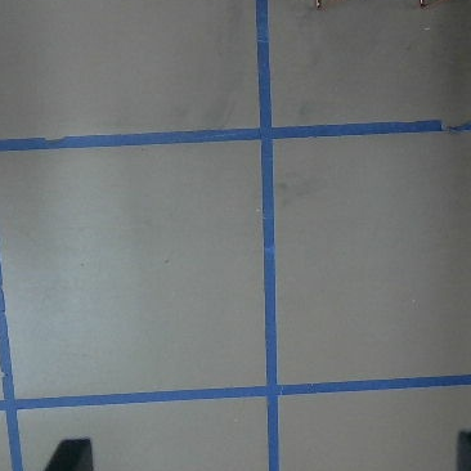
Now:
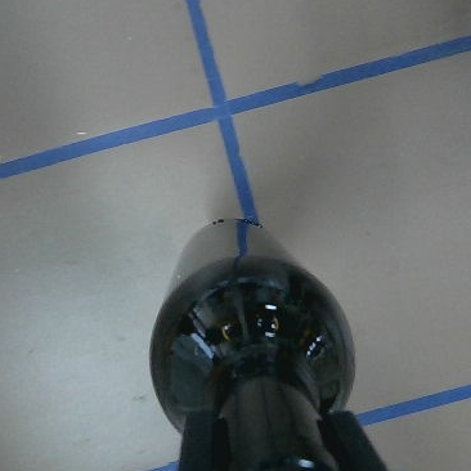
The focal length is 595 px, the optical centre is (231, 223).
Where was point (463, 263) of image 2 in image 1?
[153, 301]
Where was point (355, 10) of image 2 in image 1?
[99, 93]
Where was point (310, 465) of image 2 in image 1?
moved
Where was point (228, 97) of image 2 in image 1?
out of view
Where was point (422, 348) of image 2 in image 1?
[111, 358]
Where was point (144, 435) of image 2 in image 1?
out of view
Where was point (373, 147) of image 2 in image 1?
[97, 200]
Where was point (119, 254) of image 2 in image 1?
out of view
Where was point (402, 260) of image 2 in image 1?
[105, 289]
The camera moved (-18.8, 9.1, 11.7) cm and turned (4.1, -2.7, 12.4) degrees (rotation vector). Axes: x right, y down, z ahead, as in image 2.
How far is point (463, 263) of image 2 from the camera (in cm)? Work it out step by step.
In image 1: (153, 301)
Lens distortion: small
With the camera's turn undone = (153, 301) rotated by (-4.1, 2.7, -12.4) degrees = (204, 356)
Disparity in x = 204 - 463 = -259 px
Pixels from centre = 204 - 231 = -27 px
Depth = (focal length * move right - pixels from centre * move ahead) / disparity = (595 * (-18.8) - (-27) * 11.7) / (-259) = (-11186 - (-315.9)) / (-259) = -10870.1 / (-259) = 42.0 cm
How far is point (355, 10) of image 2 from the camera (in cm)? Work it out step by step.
In image 1: (99, 93)
Lens distortion: small
With the camera's turn undone = (99, 93) rotated by (-4.1, 2.7, -12.4) degrees = (110, 165)
Disparity in x = 110 - 355 = -245 px
Pixels from centre = 110 - 231 = -121 px
Depth = (focal length * move right - pixels from centre * move ahead) / disparity = (595 * (-18.8) - (-121) * 11.7) / (-245) = (-11186 - (-1415.7)) / (-245) = -9770.3 / (-245) = 39.9 cm
